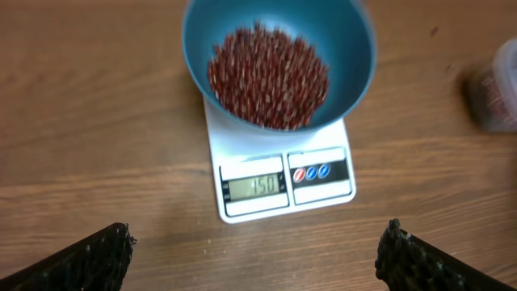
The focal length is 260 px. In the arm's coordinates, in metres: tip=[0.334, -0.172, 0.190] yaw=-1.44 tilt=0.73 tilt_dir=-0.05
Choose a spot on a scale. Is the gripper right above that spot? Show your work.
Scale: pixel (284, 173)
Going straight down, the gripper lands at: (230, 223)
Gap right in the image ~ 0.055 m
Gap up in the image ~ 0.052 m
Image right, in the arm's axes = (cos(yaw), sin(yaw)) = (cos(-1.44), sin(-1.44)) = (0.130, -0.991)
Image up, in the arm's axes = (-sin(yaw), cos(yaw)) = (0.991, 0.130)
Move = gap right * image right + gap up * image up = 0.055 * (0.130, -0.991) + 0.052 * (0.991, 0.130) = (0.059, -0.048) m
Target = tip + move = (0.334, -0.172) + (0.059, -0.048) = (0.393, -0.220) m
Distance to move = sqrt(0.059**2 + (-0.048)**2) = 0.076 m
Lined up (within 0.02 m)? 0.076 >= 0.02, so no
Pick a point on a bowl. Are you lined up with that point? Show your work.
Bowl: pixel (329, 21)
Going straight down, the gripper lands at: (230, 223)
Gap right in the image ~ 0.090 m
Gap up in the image ~ 0.203 m
Image right, in the arm's axes = (cos(yaw), sin(yaw)) = (cos(-1.44), sin(-1.44)) = (0.130, -0.991)
Image up, in the arm's axes = (-sin(yaw), cos(yaw)) = (0.991, 0.130)
Move = gap right * image right + gap up * image up = 0.090 * (0.130, -0.991) + 0.203 * (0.991, 0.130) = (0.213, -0.063) m
Target = tip + move = (0.334, -0.172) + (0.213, -0.063) = (0.547, -0.235) m
Distance to move = sqrt(0.213**2 + (-0.063)**2) = 0.222 m
Lined up (within 0.02 m)? 0.222 >= 0.02, so no
